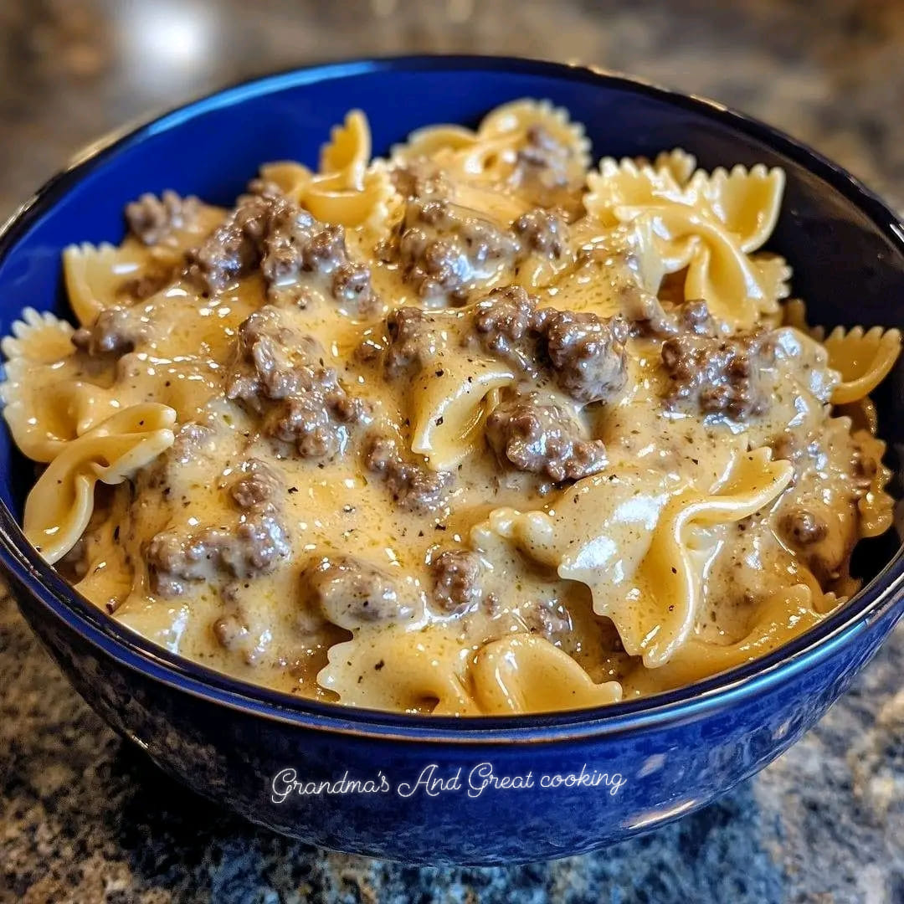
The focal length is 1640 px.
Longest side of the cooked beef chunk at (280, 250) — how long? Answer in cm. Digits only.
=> 3.0
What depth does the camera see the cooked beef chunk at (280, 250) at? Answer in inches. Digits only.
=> 11.7
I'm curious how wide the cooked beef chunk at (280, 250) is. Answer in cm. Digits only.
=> 1.8
